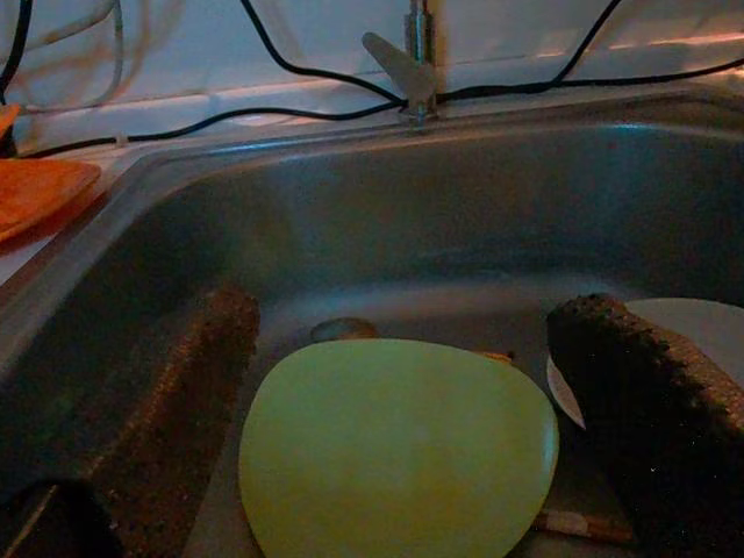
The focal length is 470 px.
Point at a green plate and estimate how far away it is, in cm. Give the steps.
Position in the image: (395, 459)
Edge pixels: (240, 448), (558, 448)
Apparent size = 558 - 240 = 318 px
Real size ≈ 22.1 cm
Distance from the camera = focal length × real size / apparent size = 470 × 22.1 / 318 = 32.7 cm
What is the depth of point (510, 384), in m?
0.357
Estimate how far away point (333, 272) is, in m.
0.442
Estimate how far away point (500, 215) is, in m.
0.423
